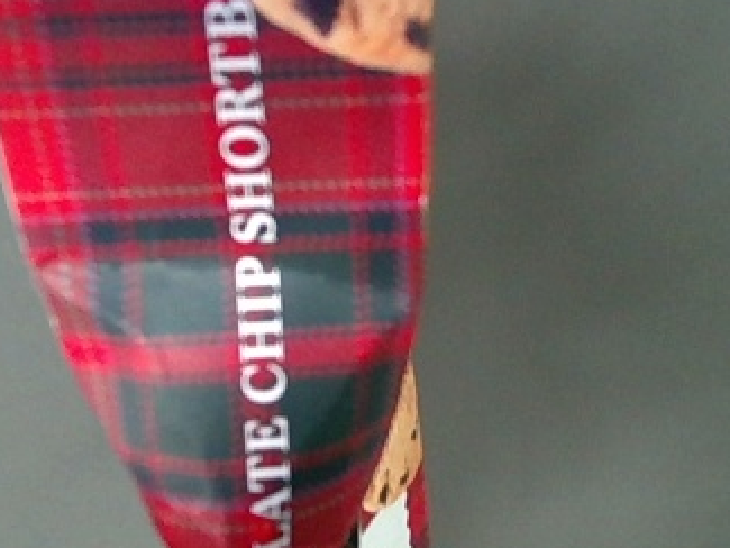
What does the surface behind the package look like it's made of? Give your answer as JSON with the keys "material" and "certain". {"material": "unclear; it is a plain, blurry grey surface", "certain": false}
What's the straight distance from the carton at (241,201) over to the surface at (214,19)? 0.016 m.
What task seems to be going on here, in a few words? Possibly handling or inspecting a packaged item
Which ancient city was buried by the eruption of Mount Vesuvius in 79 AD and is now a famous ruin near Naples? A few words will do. Pompeii
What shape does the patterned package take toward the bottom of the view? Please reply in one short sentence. It tapers, getting narrower toward the bottom.
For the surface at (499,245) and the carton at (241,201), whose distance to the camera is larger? The surface at (499,245).
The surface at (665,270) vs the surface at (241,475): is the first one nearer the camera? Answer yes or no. No.
